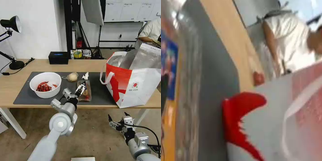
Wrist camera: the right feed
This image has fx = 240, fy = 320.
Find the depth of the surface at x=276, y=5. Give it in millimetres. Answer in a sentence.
In camera coordinates, the surface at x=276, y=5 has a depth of 3396 mm.
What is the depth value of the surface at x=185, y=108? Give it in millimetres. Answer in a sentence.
The camera sees the surface at x=185, y=108 at a depth of 308 mm.
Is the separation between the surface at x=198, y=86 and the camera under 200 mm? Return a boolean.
false
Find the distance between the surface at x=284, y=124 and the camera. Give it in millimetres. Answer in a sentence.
The distance between the lens and the surface at x=284, y=124 is 287 mm.
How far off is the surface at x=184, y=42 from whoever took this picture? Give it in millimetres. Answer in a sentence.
The scene depth at the surface at x=184, y=42 is 357 mm.
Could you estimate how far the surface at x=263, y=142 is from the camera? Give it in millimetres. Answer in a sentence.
From the viewpoint of this photo, the surface at x=263, y=142 is 333 mm away.
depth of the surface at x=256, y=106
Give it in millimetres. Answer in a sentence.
In camera coordinates, the surface at x=256, y=106 has a depth of 371 mm.
